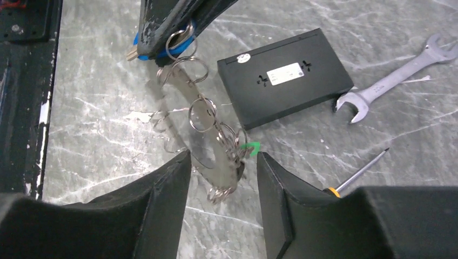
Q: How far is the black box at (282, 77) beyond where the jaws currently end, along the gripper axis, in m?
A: approximately 0.170 m
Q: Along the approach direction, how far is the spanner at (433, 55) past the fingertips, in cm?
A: approximately 22.4 cm
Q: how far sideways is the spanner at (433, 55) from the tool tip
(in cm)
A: 30.2 cm to the right
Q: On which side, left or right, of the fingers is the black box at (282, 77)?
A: right
